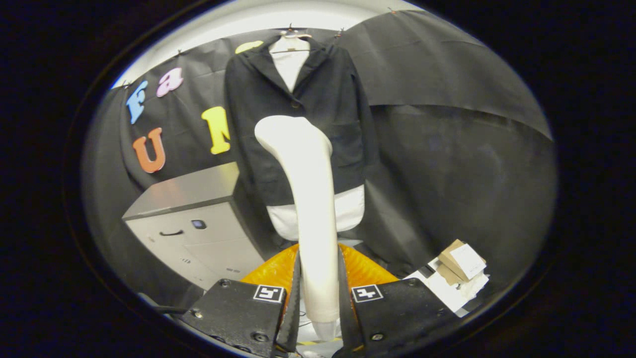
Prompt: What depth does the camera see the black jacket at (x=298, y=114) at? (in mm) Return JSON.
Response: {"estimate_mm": 371}

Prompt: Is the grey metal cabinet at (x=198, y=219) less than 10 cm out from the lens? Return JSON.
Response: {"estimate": false}

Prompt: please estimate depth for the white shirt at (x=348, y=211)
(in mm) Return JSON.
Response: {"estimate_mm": 527}

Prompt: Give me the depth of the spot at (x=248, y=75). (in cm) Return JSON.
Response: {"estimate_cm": 28.6}

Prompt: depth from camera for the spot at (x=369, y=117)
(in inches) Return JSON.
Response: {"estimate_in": 16.4}

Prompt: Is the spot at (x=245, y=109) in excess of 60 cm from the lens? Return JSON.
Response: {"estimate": false}

